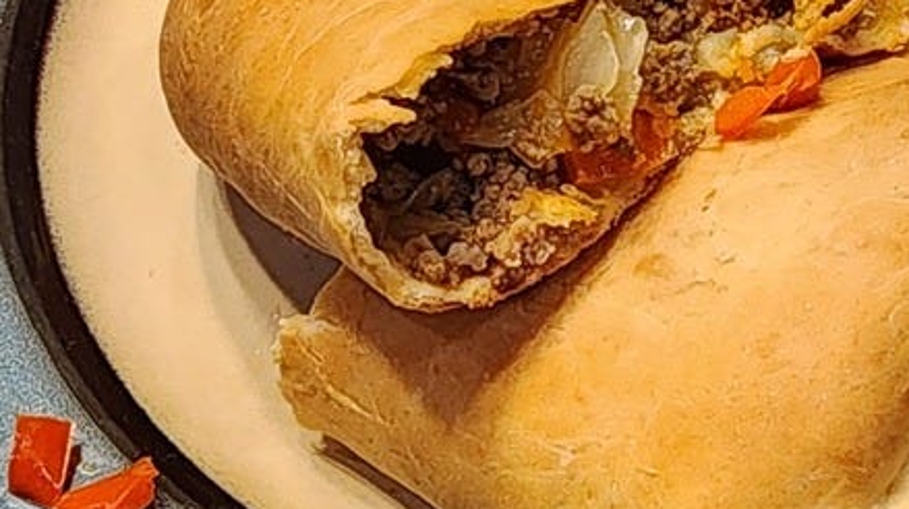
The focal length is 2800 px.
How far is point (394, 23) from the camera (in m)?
0.368
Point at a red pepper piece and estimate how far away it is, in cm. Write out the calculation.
Location: (624, 156)
Edge pixels: (570, 181), (673, 129)
Span in the image = sqrt((673 - 570)^2 + (181 - 129)^2) = 115 px
Physical span ≈ 1.6 cm
Depth = focal length * physical span / span in the image = 2800 * 1.6 / 115 = 39.0 cm
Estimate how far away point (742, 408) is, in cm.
36.1
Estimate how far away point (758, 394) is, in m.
0.361
